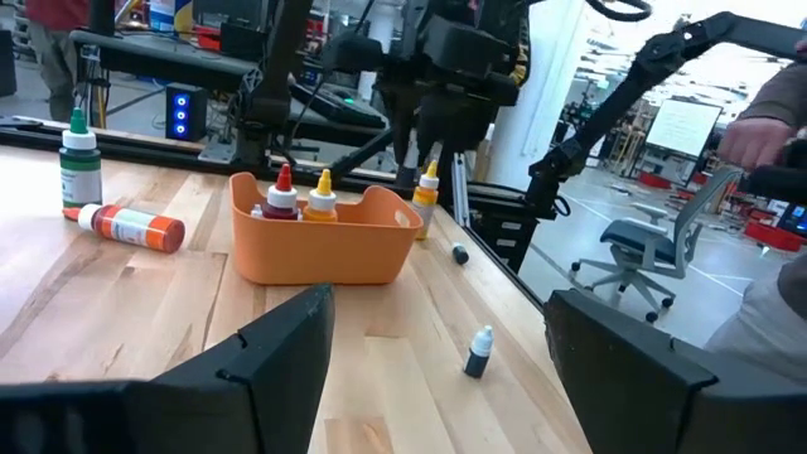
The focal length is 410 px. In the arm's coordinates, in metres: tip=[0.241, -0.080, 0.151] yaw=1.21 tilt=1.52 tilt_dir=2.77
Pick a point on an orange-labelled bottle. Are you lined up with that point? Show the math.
Orange-labelled bottle: pixel (135, 227)
Where the gripper would land, going straight down: below the image
Offset right in the image ~ -0.265 m
Offset up in the image ~ 0.299 m
Image right, in the arm's axes = (cos(yaw), sin(yaw)) = (cos(1.21), sin(1.21)) = (0.353, 0.936)
Image up, in the arm's axes = (-sin(yaw), cos(yaw)) = (-0.936, 0.353)
Move = offset right * image right + offset up * image up = -0.265 * (0.353, 0.936) + 0.299 * (-0.936, 0.353) = (-0.373, -0.142) m
Target = tip + move = (0.241, -0.080) + (-0.373, -0.142) = (-0.132, -0.222) m
Length of the move = sqrt((-0.373)**2 + (-0.142)**2) = 0.399 m
Lined up (within 0.02 m)? 0.399 >= 0.02, so no
